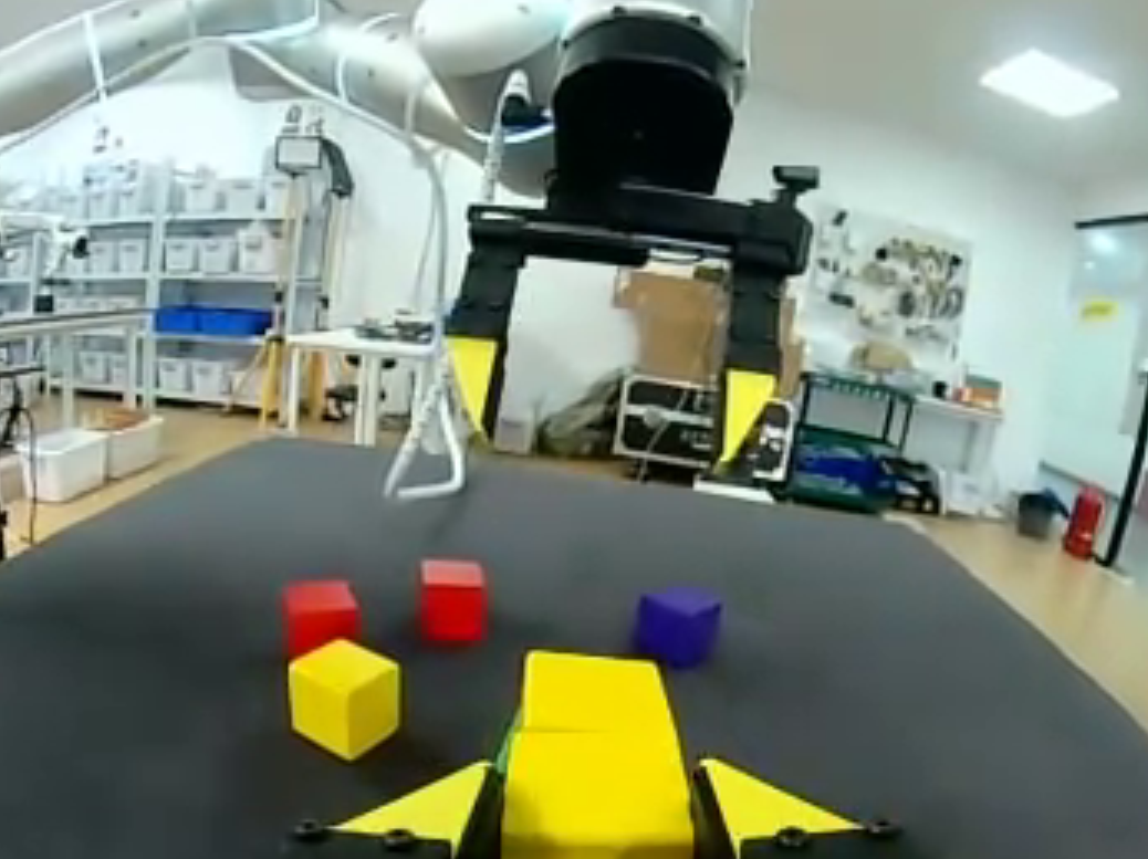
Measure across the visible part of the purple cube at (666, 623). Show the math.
Real size ≈ 4.0 cm
Opposite edges: (639, 617), (716, 636)
Apparent size = √((716 - 639)² + (636 - 617)²) = 79 px
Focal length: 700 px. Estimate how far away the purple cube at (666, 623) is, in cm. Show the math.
Distance = focal length × real size / apparent size = 700 × 4.0 / 79 = 35.4 cm
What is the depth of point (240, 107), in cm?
370.4
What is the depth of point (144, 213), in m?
3.747
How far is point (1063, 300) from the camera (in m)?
4.128
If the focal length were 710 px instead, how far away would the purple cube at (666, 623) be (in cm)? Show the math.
Distance = focal length × real size / apparent size = 710 × 4.0 / 79 = 35.9 cm
